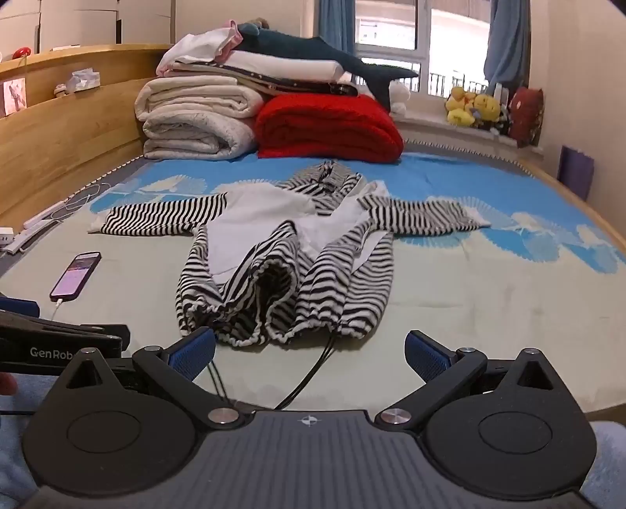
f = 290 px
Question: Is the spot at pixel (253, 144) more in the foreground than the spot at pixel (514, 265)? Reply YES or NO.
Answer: NO

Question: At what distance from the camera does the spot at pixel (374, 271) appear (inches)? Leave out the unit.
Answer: 19.3

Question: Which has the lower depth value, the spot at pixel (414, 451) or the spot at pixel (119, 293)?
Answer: spot at pixel (414, 451)

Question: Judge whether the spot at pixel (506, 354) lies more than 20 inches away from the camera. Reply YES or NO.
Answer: NO

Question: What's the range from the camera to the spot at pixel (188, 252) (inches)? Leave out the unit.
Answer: 21.7

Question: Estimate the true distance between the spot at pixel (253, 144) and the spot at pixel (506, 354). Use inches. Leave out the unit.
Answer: 45.6

